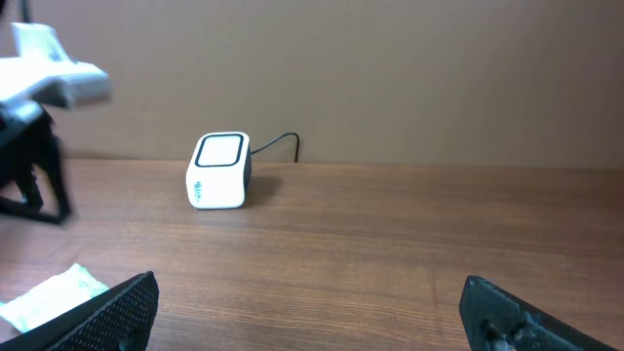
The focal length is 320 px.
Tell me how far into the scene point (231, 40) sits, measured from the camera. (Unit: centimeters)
56.3
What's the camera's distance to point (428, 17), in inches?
19.6
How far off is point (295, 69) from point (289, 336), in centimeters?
43.8
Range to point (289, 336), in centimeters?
28.6
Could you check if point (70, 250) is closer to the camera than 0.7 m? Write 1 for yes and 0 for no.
1
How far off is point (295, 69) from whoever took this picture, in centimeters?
56.8
